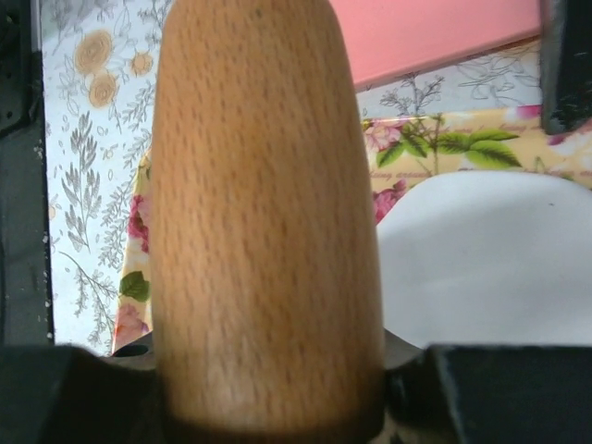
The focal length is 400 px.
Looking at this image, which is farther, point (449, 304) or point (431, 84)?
point (431, 84)

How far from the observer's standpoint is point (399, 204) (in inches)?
8.04

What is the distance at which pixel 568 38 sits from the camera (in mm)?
156

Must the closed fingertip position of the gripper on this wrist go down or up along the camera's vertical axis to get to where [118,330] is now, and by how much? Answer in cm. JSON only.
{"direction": "down", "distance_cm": 4.6}

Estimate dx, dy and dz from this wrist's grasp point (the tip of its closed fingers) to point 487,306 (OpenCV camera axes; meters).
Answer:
(0.095, 0.018, 0.034)

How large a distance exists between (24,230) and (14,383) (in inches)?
13.00

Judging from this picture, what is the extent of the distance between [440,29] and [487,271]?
137 mm

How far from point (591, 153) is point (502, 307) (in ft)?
0.280

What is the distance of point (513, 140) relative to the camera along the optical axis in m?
0.205

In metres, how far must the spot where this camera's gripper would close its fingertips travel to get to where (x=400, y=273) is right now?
0.077

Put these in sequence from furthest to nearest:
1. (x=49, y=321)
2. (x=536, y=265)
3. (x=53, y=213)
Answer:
(x=53, y=213) > (x=49, y=321) > (x=536, y=265)

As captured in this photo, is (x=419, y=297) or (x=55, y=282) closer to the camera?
(x=419, y=297)

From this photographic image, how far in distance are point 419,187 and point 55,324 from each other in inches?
10.22

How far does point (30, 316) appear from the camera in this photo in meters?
0.281

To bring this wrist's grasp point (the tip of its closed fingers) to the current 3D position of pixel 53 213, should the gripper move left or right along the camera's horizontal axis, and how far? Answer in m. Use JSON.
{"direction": "left", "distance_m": 0.177}

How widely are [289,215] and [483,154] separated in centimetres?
18.2

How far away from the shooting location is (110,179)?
28.4cm

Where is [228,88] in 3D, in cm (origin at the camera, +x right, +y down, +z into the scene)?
(-1.0, -2.0, 5.9)

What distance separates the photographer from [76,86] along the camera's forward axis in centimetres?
31.6

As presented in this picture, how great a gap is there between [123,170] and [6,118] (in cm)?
13.4

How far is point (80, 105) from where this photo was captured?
0.310 m

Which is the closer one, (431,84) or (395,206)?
(395,206)

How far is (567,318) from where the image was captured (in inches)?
6.93

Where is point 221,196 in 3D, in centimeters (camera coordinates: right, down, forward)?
(-1.0, -0.4, 5.6)

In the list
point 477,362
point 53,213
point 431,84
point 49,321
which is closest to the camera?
point 477,362

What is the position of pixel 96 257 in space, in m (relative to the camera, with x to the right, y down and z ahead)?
(-0.141, 0.025, 0.274)

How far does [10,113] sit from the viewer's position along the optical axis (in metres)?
0.323
